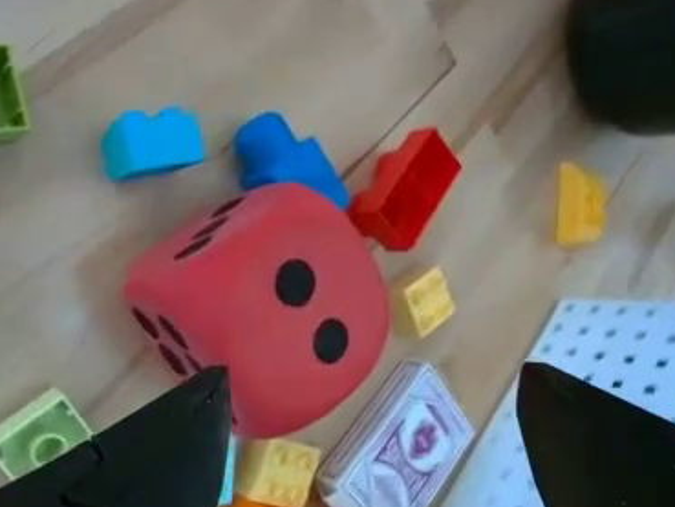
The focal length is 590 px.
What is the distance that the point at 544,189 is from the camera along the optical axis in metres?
0.446

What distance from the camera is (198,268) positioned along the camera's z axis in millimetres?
204

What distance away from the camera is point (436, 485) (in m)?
0.346

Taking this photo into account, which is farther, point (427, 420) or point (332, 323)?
point (427, 420)

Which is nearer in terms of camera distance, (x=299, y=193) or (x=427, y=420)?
(x=299, y=193)

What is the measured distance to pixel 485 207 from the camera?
0.405m

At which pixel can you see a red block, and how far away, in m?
[405, 182], 0.313 m

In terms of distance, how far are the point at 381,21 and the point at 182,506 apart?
0.326 meters

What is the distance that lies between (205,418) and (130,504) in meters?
0.025

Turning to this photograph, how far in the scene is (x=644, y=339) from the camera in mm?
378

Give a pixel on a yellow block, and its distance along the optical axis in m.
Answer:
(282,473), 0.282 m

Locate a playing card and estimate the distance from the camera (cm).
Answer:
(396,458), 32.7 cm

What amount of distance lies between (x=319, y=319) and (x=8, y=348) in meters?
0.125

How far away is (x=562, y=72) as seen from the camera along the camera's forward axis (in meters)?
0.461

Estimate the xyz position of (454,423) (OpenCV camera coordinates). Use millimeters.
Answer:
(71, 103, 356)

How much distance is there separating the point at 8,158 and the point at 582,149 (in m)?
0.408

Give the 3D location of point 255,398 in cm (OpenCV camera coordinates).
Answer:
(-2.9, 5.2, 20.8)

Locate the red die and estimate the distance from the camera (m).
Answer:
(260, 321), 0.208 m

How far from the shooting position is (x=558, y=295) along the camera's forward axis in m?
0.456

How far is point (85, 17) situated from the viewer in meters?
0.252

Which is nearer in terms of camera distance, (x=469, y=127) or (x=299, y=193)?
(x=299, y=193)
